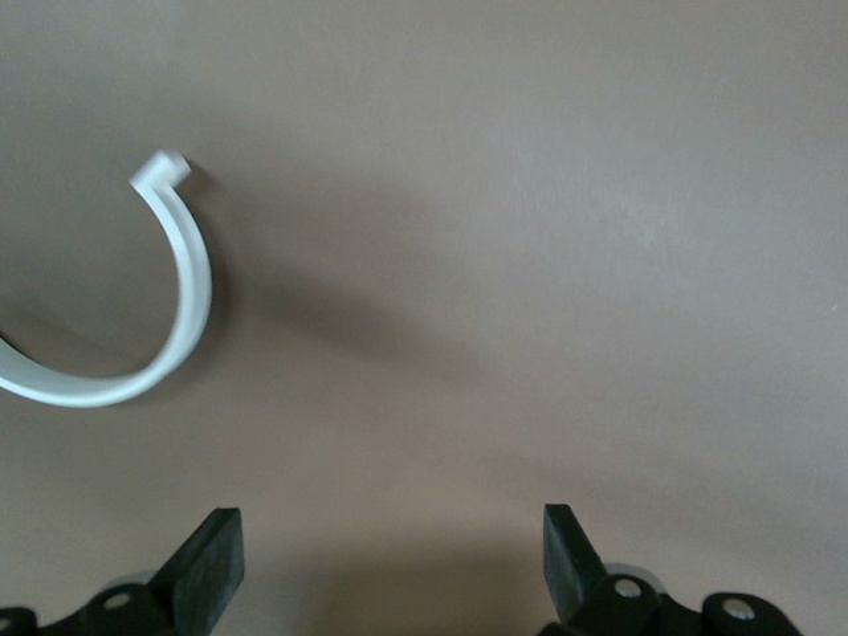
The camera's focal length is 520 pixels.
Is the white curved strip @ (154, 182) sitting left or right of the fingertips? Left
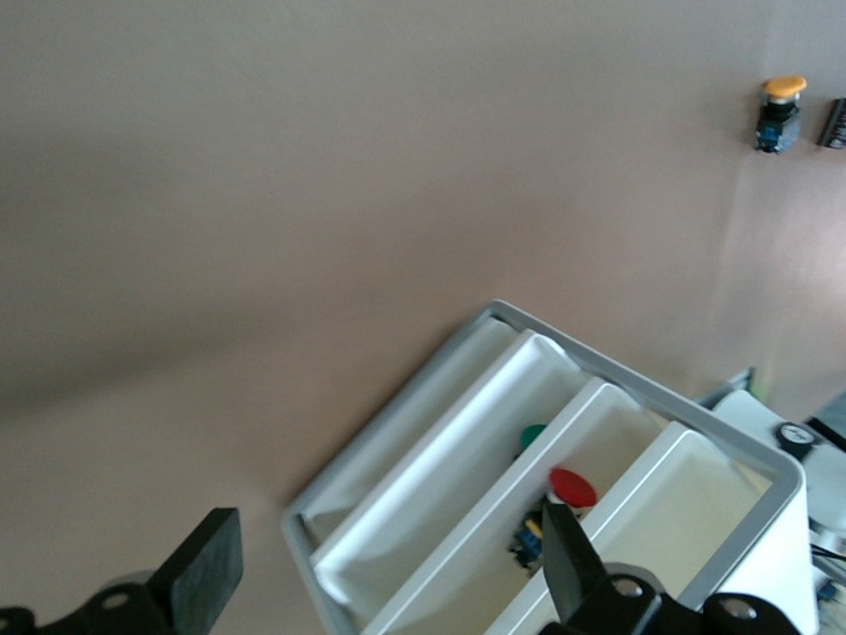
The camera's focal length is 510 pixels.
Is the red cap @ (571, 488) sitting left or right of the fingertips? Right
